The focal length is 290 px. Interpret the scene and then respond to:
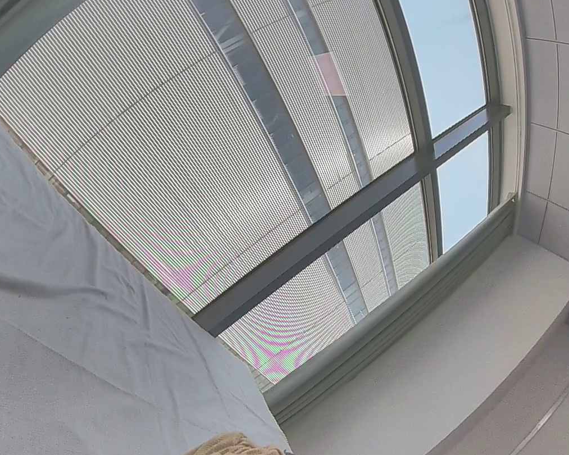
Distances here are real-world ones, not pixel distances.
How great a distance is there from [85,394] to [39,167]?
88.9 cm

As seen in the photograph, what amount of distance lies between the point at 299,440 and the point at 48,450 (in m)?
1.964

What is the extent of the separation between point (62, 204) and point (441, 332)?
2396 millimetres

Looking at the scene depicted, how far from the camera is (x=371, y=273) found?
1.844 meters

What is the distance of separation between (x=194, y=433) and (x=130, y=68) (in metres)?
1.171

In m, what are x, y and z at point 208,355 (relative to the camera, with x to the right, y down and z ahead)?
(-0.303, 0.493, 1.042)

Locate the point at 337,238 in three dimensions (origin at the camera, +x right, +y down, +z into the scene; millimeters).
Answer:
(278, 52, 1525)

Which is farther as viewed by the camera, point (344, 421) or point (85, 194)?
point (344, 421)

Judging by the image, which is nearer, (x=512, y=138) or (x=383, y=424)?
(x=383, y=424)

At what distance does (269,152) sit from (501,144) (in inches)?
79.83

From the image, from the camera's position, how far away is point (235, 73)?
1142 millimetres

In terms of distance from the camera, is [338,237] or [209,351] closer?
[209,351]

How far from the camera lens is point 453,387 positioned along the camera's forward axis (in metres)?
1.620

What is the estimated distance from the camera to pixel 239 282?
1.479 meters

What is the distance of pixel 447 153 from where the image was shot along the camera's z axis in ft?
5.635

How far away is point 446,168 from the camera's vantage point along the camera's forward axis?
1.934 meters

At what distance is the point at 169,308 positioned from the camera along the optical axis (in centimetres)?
105.8

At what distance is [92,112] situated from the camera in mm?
914

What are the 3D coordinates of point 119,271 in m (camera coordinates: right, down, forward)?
(-0.533, 0.119, 0.853)

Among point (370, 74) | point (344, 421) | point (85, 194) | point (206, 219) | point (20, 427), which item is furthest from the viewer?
point (344, 421)

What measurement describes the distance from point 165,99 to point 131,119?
5.75 inches

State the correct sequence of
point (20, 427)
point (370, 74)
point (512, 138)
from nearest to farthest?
1. point (20, 427)
2. point (370, 74)
3. point (512, 138)

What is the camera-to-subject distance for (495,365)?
5.300 feet
